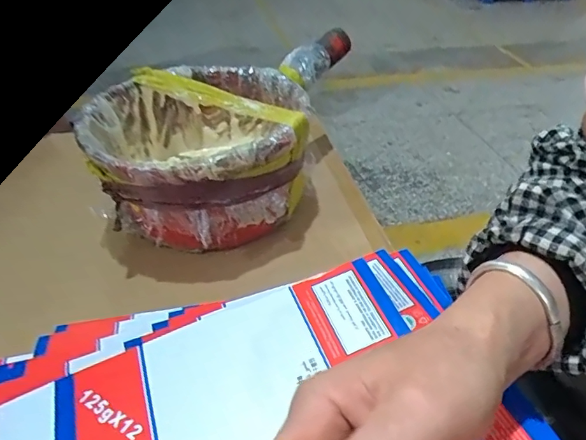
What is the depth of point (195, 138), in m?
0.401
